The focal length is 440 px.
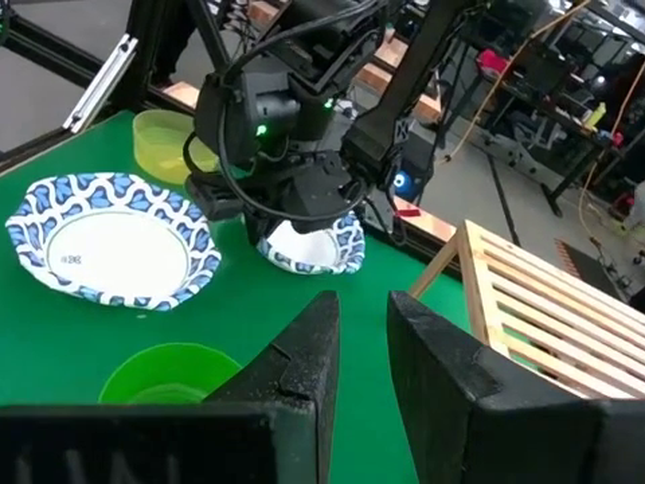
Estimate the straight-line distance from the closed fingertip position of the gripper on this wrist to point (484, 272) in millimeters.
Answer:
324

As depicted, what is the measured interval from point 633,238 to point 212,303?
434.8 cm

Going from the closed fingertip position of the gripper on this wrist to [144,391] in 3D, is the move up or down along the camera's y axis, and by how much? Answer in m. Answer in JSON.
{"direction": "down", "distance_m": 0.098}

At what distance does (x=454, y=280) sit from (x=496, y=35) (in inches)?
137.15

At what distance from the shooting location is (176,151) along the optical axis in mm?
605

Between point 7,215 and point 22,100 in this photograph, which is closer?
point 7,215

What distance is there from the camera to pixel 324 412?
6.5cm

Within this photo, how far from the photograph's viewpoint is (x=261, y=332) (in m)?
0.455

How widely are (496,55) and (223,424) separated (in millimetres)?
4110

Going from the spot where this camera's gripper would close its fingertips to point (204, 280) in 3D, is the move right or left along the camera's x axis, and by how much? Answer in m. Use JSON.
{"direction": "left", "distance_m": 0.124}

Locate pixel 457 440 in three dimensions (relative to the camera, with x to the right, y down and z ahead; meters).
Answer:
(0.021, 0.031, 0.067)

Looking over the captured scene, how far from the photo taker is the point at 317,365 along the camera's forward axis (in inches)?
2.70

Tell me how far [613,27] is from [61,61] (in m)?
3.952

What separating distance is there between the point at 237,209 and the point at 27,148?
0.968 feet

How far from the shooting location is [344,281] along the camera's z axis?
0.581 meters

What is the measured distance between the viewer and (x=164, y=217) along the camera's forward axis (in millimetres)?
488

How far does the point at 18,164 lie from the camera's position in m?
0.481

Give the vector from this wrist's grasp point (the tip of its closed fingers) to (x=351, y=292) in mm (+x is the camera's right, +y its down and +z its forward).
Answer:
(25, 47, 461)

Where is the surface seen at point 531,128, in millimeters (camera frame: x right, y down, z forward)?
(1849, -1003, 3814)

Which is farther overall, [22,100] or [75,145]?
[22,100]

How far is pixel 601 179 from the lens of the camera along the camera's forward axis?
12.583 ft

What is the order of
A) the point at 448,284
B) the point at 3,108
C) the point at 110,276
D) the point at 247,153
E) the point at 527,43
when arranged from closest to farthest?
the point at 247,153 → the point at 110,276 → the point at 448,284 → the point at 3,108 → the point at 527,43

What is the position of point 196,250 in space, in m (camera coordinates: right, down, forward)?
(-0.132, 0.009, 0.464)

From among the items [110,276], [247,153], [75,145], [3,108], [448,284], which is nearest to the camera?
[247,153]

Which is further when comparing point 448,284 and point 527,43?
point 527,43

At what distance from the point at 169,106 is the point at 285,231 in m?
0.306

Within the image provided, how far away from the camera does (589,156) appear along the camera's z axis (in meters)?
3.773
